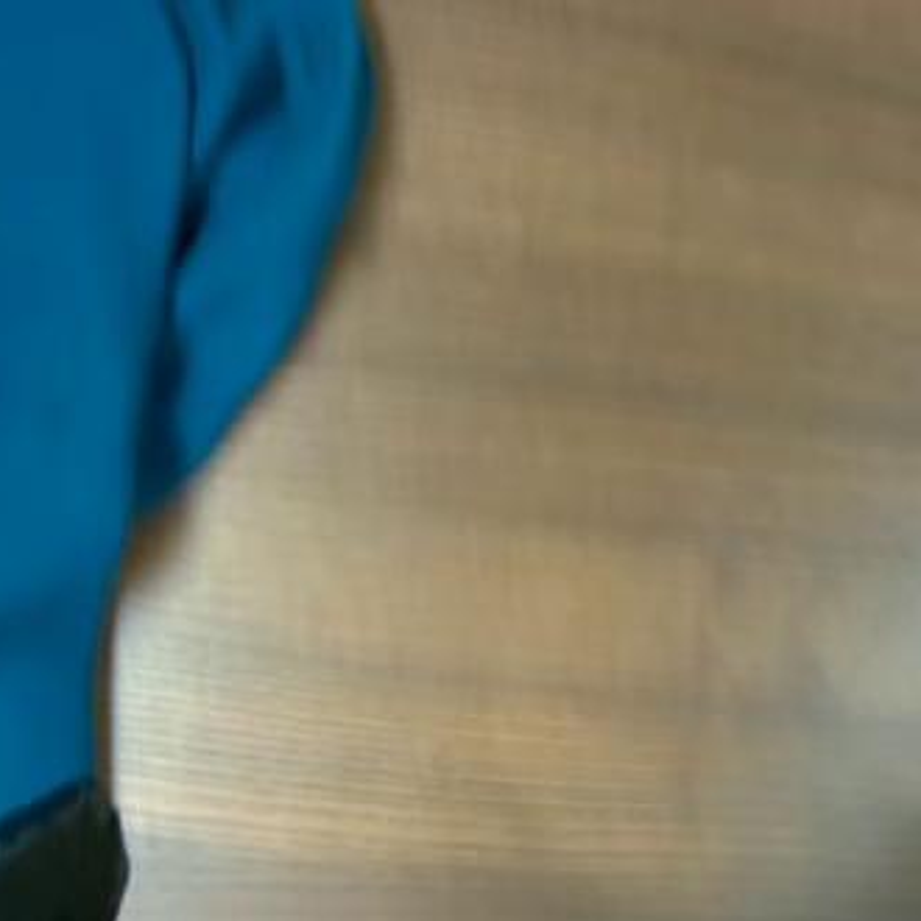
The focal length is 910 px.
(1) Lining up with the cloth at column 12, row 191 — what's the left/right and up/down move for the gripper? Roughly is fine. Reply in plain English.
Solution: Relative to where the gripper currently aims, the cloth at column 12, row 191 lies 148 millimeters left and 42 millimeters up.
(2) Robot self-check: advance 76 millimeters in gripper direction; still short of the cloth at column 12, row 191?
Solution: yes
